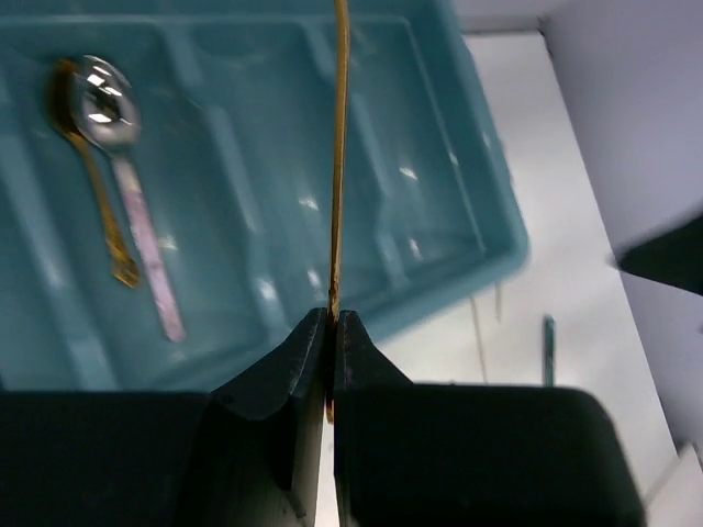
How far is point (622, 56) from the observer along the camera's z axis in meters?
0.612

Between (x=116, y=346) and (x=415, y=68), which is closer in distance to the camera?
(x=116, y=346)

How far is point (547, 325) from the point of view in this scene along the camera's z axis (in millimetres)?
556

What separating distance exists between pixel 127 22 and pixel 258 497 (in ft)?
1.113

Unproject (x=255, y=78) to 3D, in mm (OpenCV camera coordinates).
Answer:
(-81, -169, 376)

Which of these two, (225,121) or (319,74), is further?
(319,74)

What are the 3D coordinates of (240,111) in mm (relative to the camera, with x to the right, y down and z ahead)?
(-92, -137, 368)

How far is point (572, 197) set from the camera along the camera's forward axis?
2.048ft

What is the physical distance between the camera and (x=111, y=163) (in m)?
0.312

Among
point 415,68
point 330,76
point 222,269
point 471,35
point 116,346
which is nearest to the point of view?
point 116,346

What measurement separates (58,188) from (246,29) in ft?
0.625

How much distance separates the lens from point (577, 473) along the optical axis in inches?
1.17

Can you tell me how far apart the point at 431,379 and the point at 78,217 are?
1.156ft

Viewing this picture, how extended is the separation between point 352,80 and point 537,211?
314 millimetres

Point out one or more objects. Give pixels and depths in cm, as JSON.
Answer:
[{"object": "silver spoon", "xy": [104, 108], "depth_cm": 30.1}, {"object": "gold spoon", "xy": [107, 215], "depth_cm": 30.4}]

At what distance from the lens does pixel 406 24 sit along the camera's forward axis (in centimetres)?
42.3

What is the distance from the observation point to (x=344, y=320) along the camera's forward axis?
12.7 cm

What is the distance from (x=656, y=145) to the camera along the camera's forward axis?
61.1 centimetres
